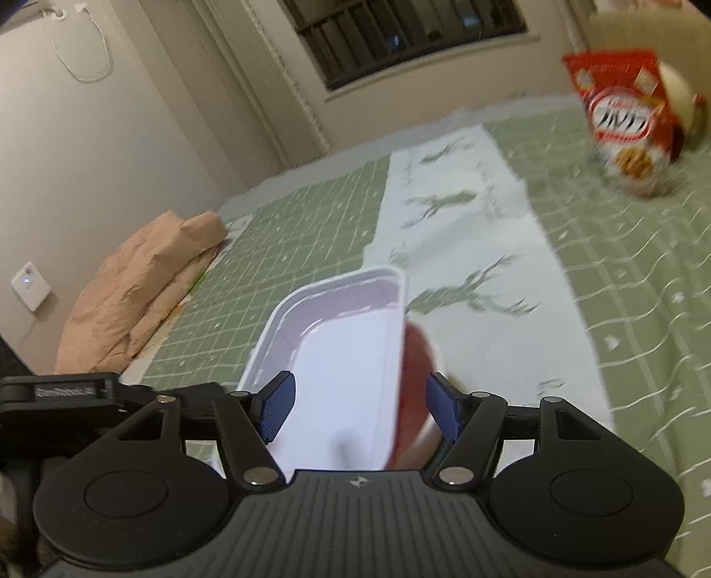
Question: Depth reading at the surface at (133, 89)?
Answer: Approximately 1187 millimeters.

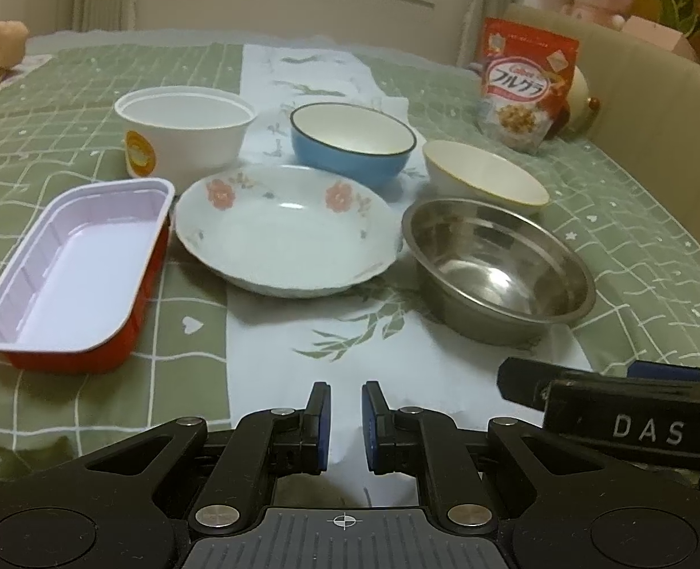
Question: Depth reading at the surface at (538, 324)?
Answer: Approximately 264 millimeters.

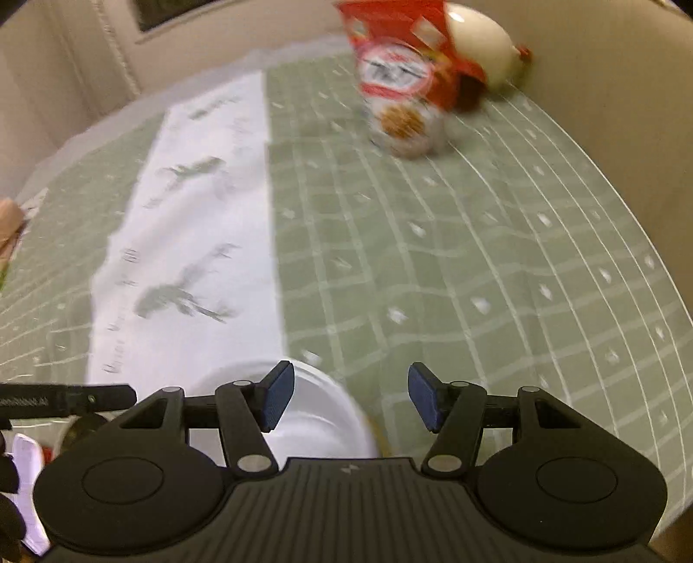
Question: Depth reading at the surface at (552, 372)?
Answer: Approximately 255 millimeters.

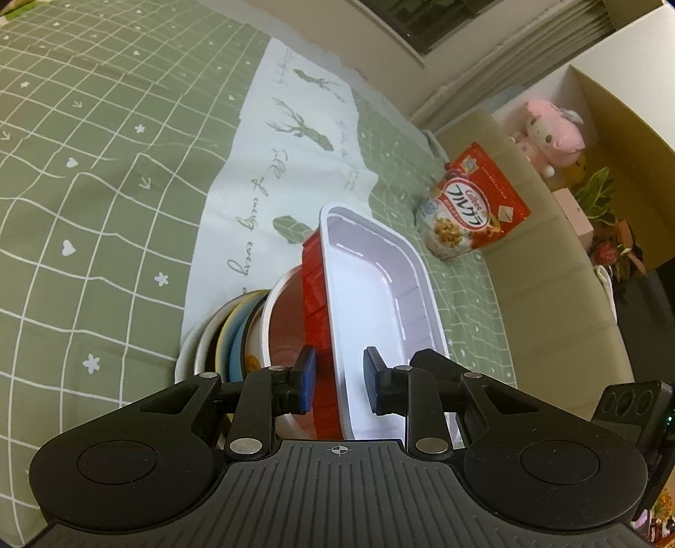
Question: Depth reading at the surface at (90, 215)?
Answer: Approximately 225 millimeters.

